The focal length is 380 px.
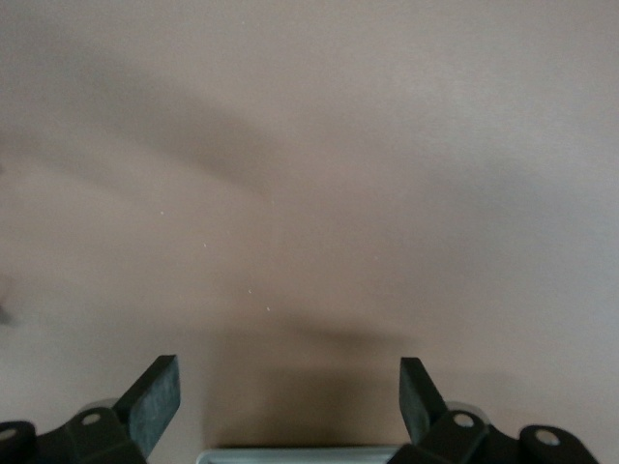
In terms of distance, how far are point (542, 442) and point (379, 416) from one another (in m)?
0.378

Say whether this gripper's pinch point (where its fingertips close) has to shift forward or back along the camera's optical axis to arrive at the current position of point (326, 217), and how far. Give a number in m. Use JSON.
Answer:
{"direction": "forward", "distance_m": 0.142}

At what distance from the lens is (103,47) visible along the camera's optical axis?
0.239 m

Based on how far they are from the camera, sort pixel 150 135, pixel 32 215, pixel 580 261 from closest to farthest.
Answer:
pixel 150 135, pixel 32 215, pixel 580 261

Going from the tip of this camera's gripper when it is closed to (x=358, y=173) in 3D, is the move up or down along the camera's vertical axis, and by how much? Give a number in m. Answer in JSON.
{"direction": "up", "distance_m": 0.111}

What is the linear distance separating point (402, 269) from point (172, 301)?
0.210 m

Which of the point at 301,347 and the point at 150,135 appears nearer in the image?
the point at 150,135

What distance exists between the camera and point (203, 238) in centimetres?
31.0

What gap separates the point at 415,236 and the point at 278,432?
291 mm

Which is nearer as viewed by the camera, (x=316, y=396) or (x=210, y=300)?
(x=210, y=300)

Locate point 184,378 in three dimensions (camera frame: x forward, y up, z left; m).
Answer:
(0.388, -0.148, 0.133)

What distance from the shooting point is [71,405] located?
1.308 feet

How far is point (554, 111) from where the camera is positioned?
27.5 cm

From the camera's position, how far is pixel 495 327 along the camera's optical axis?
14.86 inches

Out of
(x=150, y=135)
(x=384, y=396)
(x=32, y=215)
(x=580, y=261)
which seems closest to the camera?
(x=150, y=135)

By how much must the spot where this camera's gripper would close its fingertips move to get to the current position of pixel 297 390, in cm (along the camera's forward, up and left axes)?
(24.2, -10.5, 0.6)

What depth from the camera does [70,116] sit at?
0.846 ft

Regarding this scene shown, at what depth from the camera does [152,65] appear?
0.245 meters

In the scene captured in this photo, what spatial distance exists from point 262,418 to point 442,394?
20.7cm

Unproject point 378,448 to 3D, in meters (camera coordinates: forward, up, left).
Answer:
(0.461, -0.263, -0.082)

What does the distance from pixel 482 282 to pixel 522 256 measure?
1.66 inches

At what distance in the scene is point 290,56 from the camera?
24.8cm

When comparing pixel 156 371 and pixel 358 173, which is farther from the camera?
pixel 358 173

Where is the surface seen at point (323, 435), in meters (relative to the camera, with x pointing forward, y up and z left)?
(0.448, -0.240, -0.013)

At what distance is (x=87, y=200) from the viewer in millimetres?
288

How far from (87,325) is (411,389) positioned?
12.91 inches

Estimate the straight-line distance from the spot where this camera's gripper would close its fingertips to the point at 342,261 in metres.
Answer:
0.173
